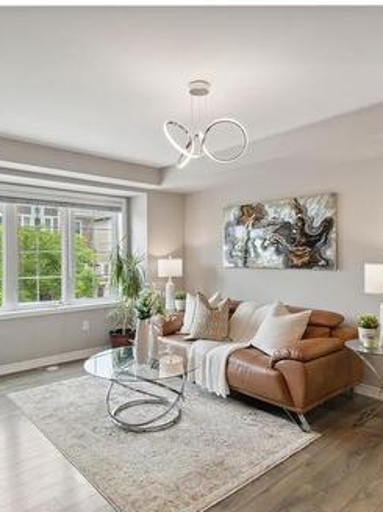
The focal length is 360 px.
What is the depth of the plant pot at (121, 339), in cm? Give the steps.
Endpoints: (109, 338), (134, 338)
Real span ≈ 33.3 cm
Span in the image = 134 - 109 = 25 px
Distance from the camera = focal length * real span / span in the image = 360 * 33.3 / 25 = 479.5 cm
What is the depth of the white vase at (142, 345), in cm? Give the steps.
Endpoints: (142, 319), (141, 364)
Real span ≈ 37.6 cm
Span in the image = sqrt((142 - 141)^2 + (364 - 319)^2) = 45 px
Distance from the camera = focal length * real span / span in the image = 360 * 37.6 / 45 = 300.8 cm
